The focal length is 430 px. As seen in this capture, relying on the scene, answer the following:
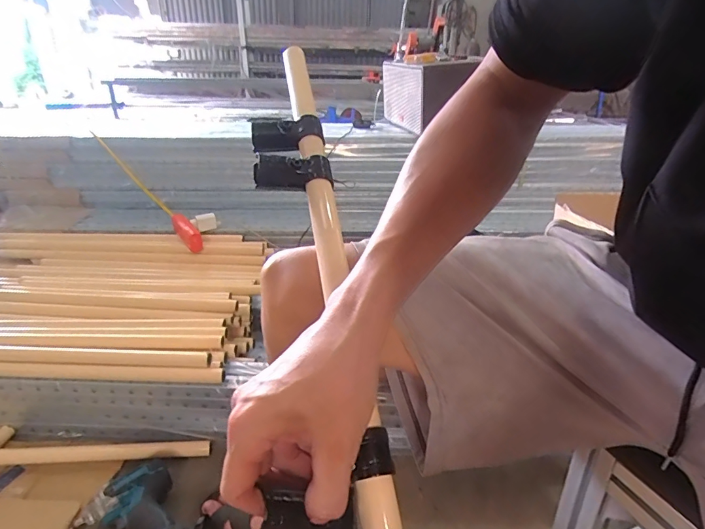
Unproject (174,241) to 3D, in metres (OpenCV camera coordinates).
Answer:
(-0.526, -0.067, 1.263)

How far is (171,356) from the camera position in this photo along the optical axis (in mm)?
800

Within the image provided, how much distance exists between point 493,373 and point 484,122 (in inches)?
8.08

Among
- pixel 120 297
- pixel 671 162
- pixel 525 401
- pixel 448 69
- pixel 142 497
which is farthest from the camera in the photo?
pixel 448 69

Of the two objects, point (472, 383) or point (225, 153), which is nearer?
point (472, 383)

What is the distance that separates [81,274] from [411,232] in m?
1.12

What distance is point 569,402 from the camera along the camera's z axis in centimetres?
33.6

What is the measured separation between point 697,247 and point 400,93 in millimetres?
1376

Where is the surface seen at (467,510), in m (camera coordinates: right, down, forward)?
(0.198, 0.422, 0.732)

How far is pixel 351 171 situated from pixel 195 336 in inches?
29.78

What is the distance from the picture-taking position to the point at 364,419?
0.806 ft

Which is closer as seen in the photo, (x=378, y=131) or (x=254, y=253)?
(x=254, y=253)

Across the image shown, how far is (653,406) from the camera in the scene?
29.3 cm

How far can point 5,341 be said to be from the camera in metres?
0.81

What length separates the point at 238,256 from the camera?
4.070 ft

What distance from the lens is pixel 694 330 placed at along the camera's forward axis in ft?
0.77

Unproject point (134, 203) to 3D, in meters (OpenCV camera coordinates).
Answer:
(-0.713, -0.200, 1.395)

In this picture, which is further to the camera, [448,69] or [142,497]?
[448,69]

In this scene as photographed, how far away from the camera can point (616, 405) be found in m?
0.31

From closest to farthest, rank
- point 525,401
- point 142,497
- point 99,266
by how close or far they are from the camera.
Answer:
point 525,401, point 142,497, point 99,266

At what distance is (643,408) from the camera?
298 millimetres

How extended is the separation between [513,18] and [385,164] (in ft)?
3.86

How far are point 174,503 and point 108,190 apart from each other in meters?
1.01
